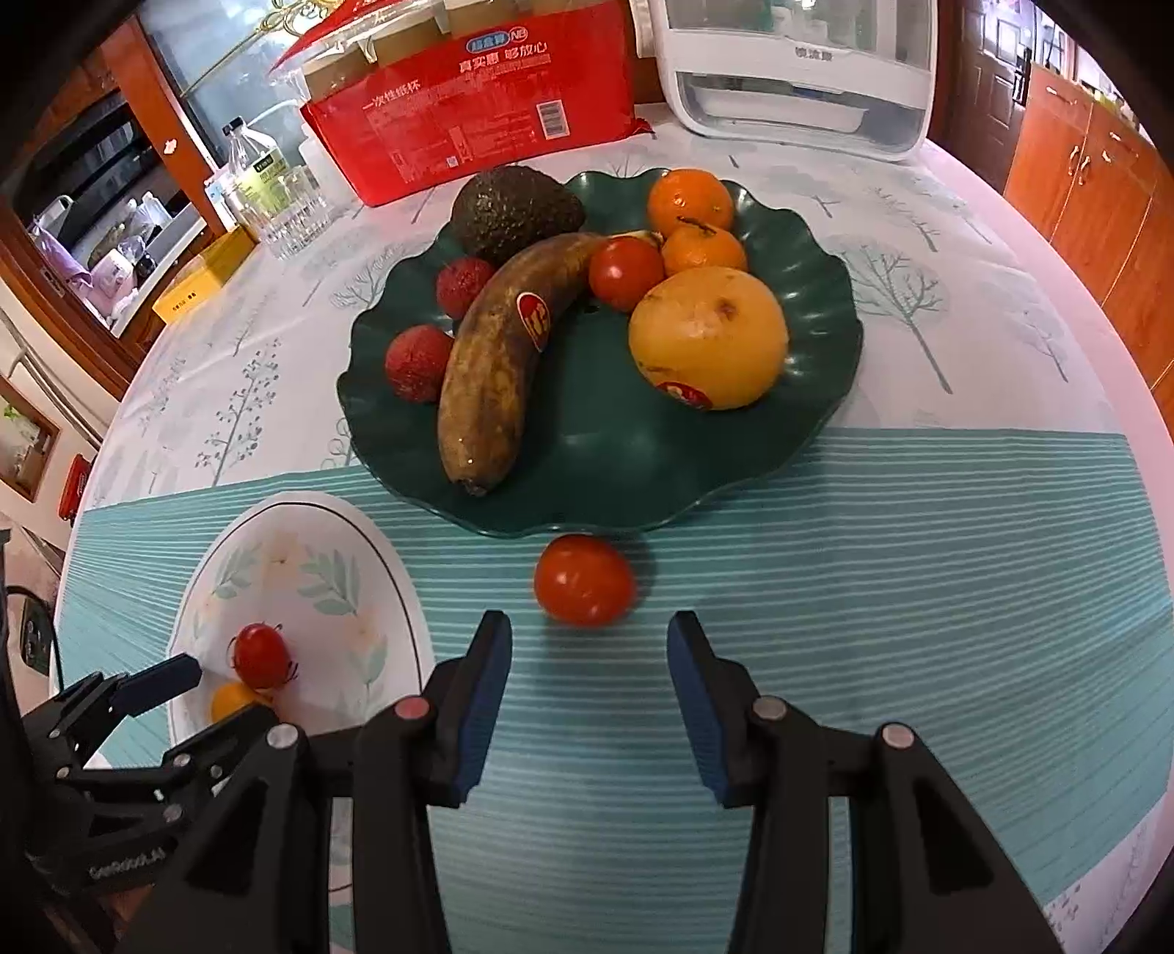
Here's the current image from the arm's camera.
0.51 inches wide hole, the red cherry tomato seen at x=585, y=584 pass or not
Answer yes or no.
no
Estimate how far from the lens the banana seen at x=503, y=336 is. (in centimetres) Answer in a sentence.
The depth of the banana seen at x=503, y=336 is 15.4 centimetres.
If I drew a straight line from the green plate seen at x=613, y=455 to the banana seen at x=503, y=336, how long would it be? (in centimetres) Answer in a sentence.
The banana seen at x=503, y=336 lies at a distance from the green plate seen at x=613, y=455 of about 6.0 centimetres.
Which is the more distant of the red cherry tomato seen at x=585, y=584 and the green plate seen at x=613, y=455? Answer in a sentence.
As for the red cherry tomato seen at x=585, y=584 and the green plate seen at x=613, y=455, the farther away is the green plate.
